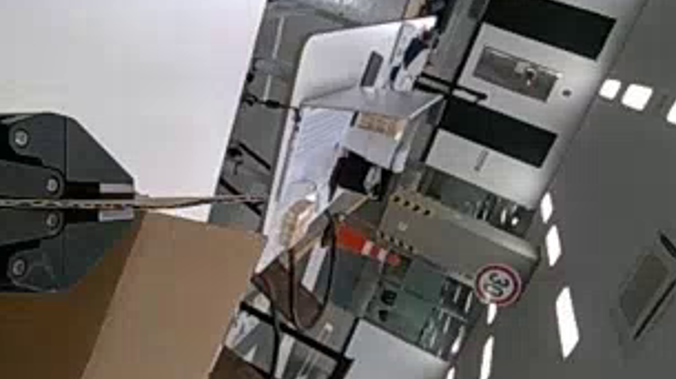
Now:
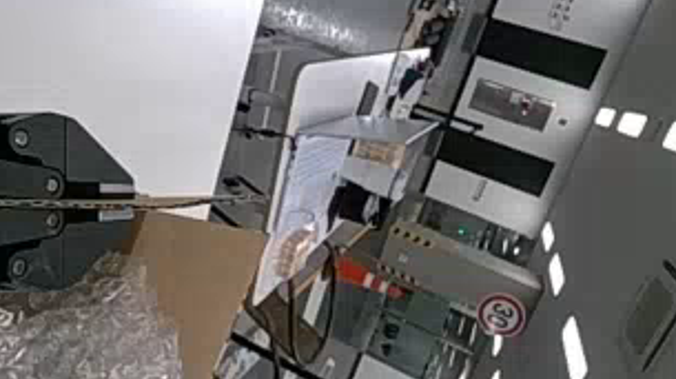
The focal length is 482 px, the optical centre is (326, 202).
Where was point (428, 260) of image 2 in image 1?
[427, 229]
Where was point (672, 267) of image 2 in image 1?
[668, 240]
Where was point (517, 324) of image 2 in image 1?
[512, 293]
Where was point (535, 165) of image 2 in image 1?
[537, 136]
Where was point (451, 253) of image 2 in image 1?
[449, 222]
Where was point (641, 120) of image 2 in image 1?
[647, 93]
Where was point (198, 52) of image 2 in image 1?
[207, 29]
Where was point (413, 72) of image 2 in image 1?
[418, 41]
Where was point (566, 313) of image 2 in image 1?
[560, 284]
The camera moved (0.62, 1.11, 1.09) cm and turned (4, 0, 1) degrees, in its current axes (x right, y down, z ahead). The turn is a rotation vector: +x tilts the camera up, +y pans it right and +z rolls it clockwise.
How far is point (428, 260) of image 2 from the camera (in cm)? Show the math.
Match in image 1: (427, 229)
Lens distortion: small
Corrected for the turn = (427, 229) rotated by (-4, 0, -1) degrees = (428, 261)
Parallax in y = 261 - 260 = 1 px, too small to triangulate
Depth ≈ 825.9 cm
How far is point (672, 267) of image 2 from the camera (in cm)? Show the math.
Match in image 1: (668, 240)
Lens distortion: small
Corrected for the turn = (668, 240) rotated by (-4, 0, -1) degrees = (671, 268)
Parallax in x = 671 - 672 = -1 px, too small to triangulate
Depth ≈ 373.9 cm
